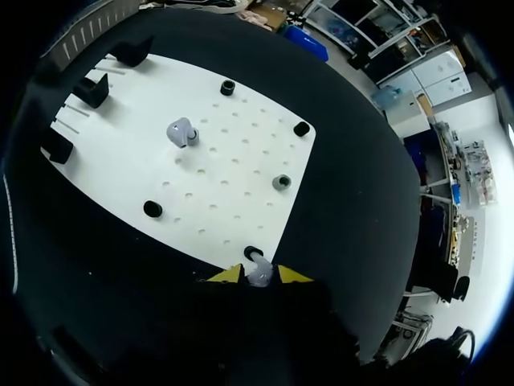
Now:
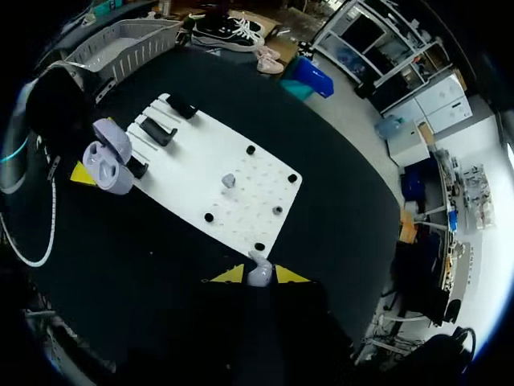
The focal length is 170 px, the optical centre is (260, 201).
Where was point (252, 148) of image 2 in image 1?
[230, 84]
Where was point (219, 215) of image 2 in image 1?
[173, 202]
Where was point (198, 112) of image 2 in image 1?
[151, 56]
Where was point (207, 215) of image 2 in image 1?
[149, 206]
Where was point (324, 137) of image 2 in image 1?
[334, 84]
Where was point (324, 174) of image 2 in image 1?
[342, 130]
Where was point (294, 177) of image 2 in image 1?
[304, 127]
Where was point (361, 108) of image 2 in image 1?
[356, 79]
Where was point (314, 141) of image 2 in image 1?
[323, 87]
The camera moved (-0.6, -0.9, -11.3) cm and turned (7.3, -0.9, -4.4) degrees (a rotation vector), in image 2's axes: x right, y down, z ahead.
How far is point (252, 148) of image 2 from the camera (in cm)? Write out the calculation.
Same point in image 1: (230, 84)
Lens distortion: too large to triangulate
Depth ≈ 25.1 cm
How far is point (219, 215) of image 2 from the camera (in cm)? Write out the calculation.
Same point in image 1: (173, 202)
Lens distortion: too large to triangulate
Depth ≈ 22.7 cm
